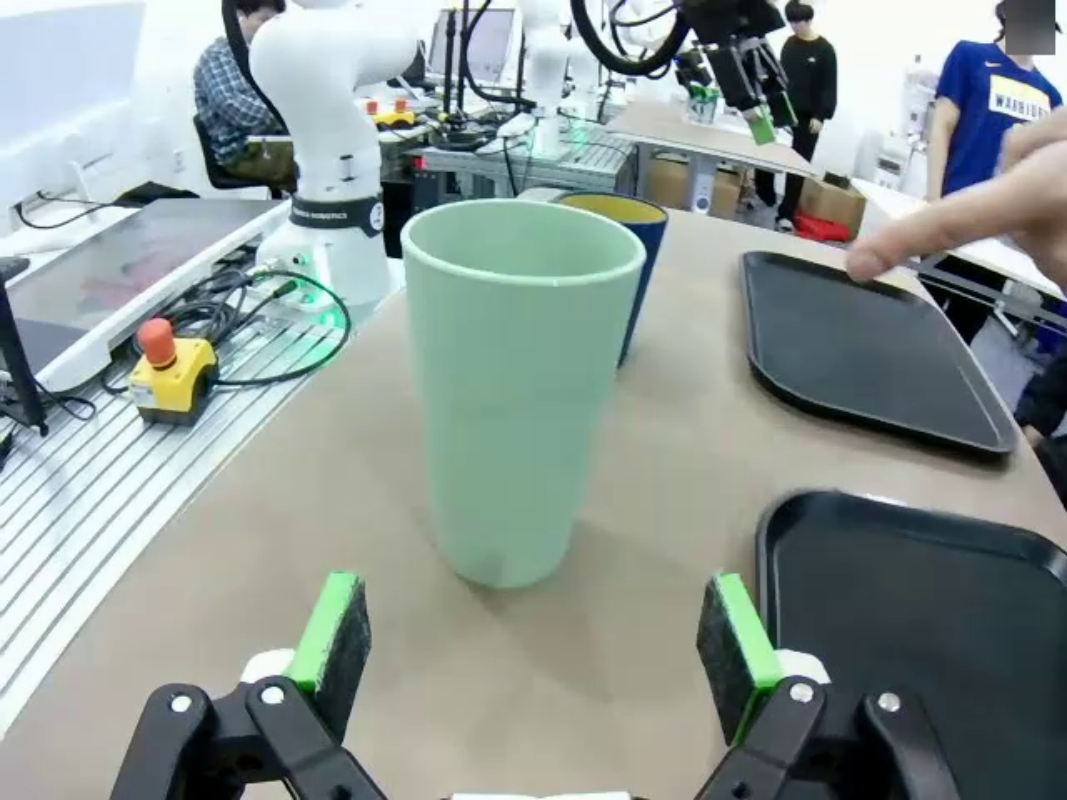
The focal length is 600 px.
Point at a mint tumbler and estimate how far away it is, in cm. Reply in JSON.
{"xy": [522, 392], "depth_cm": 19.9}
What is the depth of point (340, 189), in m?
0.688
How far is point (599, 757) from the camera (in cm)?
21.0
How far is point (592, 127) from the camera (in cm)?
220.9
